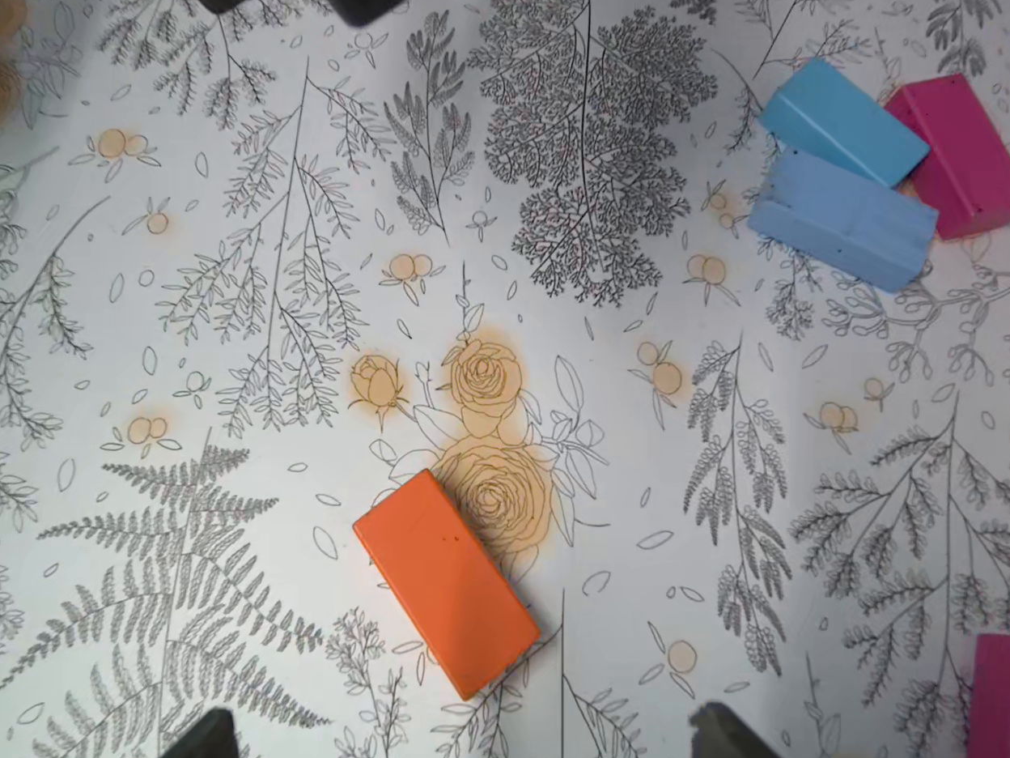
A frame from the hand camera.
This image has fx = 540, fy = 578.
| the pink block seen at (x=967, y=178) actual length | 6.3cm |
| the pink block seen at (x=967, y=178) vs the orange block seen at (x=477, y=628) closest | the orange block |
| the pink block seen at (x=967, y=178) / the blue block seen at (x=821, y=114) distance | 5.8cm |
| the blue block seen at (x=821, y=114) depth (from camera) | 22.0cm |
| true width of the orange block seen at (x=477, y=628) | 2.9cm |
